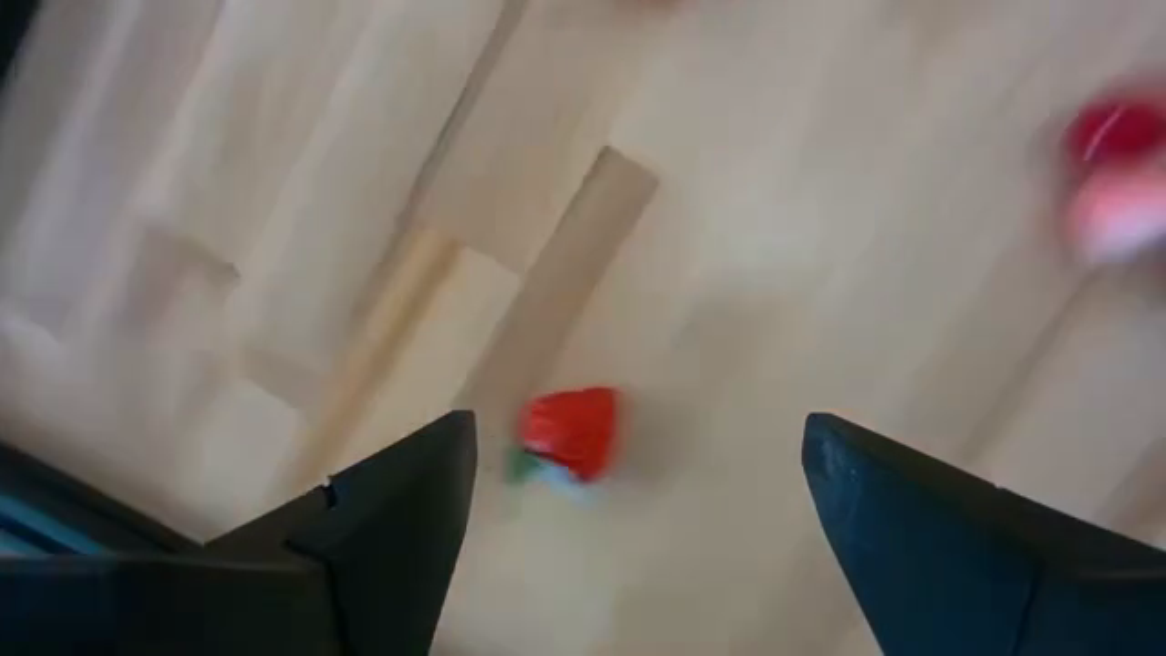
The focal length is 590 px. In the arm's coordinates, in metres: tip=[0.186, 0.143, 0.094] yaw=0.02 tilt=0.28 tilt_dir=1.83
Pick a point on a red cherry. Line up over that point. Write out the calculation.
Red cherry: at (1115, 135)
Where the gripper would land: (637, 367)
Gap right in the image ≈ 0.147 m
Gap up in the image ≈ 0.074 m
Image right, in the arm's axes = (cos(yaw), sin(yaw)) = (cos(0.02), sin(0.02)) = (1.000, 0.020)
Image up, in the arm's axes = (-sin(yaw), cos(yaw)) = (-0.020, 1.000)
Move = gap right * image right + gap up * image up = 0.147 * (1.000, 0.020) + 0.074 * (-0.020, 1.000) = (0.146, 0.077) m
Target = tip + move = (0.186, 0.143) + (0.146, 0.077) = (0.332, 0.220) m
Distance to move = sqrt(0.146^2 + 0.077^2) = 0.165 m
Already lined up (within 0.02 m)? 0.165 >= 0.02, so no
